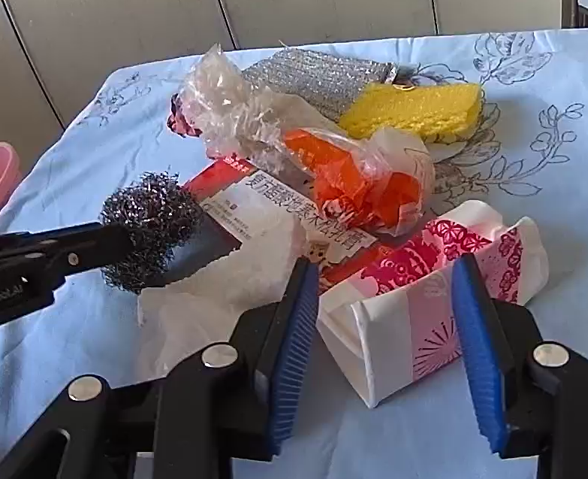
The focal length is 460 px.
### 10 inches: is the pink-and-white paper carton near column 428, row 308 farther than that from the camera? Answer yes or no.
No

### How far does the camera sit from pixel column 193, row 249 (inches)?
I'd estimate 9.9 inches.

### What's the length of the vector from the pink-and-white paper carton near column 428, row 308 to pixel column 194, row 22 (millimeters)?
It comes to 760 millimeters.

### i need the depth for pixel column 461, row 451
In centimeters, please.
I'd say 14.7 centimeters.

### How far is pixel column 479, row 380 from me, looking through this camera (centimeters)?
Its depth is about 8.5 centimeters.

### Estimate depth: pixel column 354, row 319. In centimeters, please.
Depth: 15.0 centimeters.

